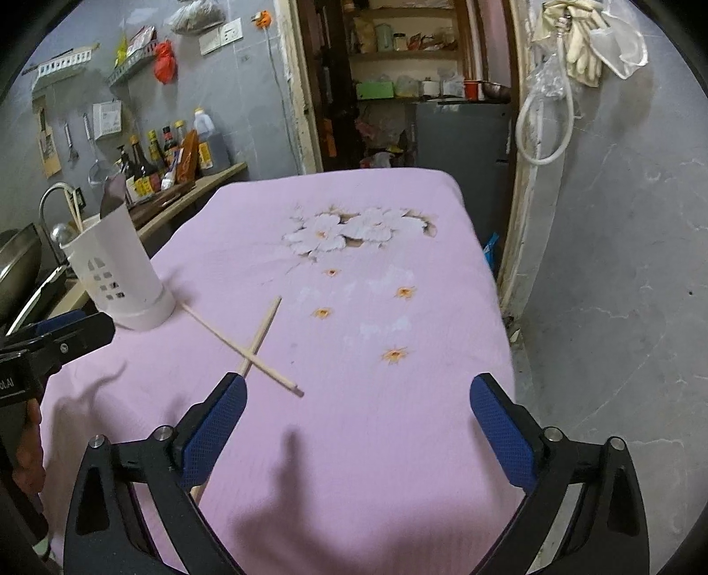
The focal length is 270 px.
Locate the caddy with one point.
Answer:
(118, 277)

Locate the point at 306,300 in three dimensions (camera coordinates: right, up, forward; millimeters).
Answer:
(-41, -1, 228)

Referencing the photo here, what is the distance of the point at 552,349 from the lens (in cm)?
73.5

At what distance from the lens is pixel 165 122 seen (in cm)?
69.3

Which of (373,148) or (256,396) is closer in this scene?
(256,396)

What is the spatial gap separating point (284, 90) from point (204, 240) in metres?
0.617

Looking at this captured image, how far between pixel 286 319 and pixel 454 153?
1.111 m

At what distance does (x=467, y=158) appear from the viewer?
3.266 ft

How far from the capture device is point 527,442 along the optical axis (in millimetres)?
60

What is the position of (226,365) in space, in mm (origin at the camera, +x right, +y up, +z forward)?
(-97, -50, 184)

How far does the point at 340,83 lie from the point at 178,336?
1.619 m

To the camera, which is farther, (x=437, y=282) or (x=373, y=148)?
(x=373, y=148)

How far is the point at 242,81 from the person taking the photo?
607mm

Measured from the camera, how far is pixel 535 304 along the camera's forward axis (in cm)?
89.9

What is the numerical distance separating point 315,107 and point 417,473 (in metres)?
0.960

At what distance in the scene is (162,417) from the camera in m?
0.150

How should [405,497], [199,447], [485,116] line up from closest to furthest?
1. [199,447]
2. [405,497]
3. [485,116]

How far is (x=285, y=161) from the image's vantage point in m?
0.803
